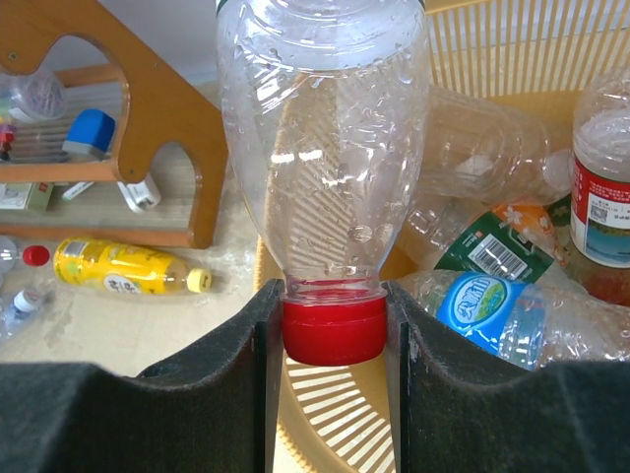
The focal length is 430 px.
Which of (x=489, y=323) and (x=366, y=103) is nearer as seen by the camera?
(x=366, y=103)

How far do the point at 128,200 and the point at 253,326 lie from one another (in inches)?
21.91

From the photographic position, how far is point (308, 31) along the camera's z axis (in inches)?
4.44

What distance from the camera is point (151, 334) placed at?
58.5 centimetres

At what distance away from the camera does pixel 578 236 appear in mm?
285

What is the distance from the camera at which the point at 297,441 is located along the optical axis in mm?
179

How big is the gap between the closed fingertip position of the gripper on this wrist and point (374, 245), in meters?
0.033

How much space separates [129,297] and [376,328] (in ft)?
1.869

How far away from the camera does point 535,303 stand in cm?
21.1

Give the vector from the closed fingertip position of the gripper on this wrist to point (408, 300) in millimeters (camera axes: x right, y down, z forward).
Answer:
(19, 0, -33)

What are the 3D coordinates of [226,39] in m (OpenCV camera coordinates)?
(-0.024, -0.054, 0.118)

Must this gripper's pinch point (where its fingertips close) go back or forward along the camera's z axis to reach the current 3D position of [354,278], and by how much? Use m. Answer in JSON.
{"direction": "back", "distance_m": 0.027}

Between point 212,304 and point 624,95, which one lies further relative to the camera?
point 212,304

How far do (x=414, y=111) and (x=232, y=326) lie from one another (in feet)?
0.248

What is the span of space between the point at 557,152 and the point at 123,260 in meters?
0.503

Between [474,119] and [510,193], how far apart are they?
0.063 meters

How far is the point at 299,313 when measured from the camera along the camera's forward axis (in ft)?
0.398

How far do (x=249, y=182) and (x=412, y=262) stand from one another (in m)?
0.204

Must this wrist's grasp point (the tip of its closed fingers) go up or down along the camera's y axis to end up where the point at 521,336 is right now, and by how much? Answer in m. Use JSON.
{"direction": "down", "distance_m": 0.032}

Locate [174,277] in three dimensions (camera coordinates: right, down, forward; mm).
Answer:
(-177, 52, 549)

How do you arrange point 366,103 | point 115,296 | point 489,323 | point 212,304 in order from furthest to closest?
point 115,296
point 212,304
point 489,323
point 366,103

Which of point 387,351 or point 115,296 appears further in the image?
point 115,296

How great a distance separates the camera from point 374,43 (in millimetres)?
113

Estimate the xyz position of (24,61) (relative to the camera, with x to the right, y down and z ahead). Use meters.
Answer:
(-0.232, -0.140, 0.351)

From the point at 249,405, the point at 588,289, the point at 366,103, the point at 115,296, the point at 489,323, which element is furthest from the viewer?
the point at 115,296

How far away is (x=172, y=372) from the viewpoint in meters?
0.071

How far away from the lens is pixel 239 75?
11.7 centimetres
